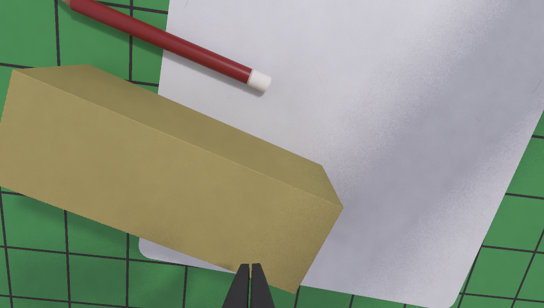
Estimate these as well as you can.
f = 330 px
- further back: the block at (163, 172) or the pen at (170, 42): pen
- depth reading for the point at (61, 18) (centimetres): 18.3
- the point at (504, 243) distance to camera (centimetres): 23.1
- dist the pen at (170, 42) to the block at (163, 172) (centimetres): 7.5
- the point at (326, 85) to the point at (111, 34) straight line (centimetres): 12.5
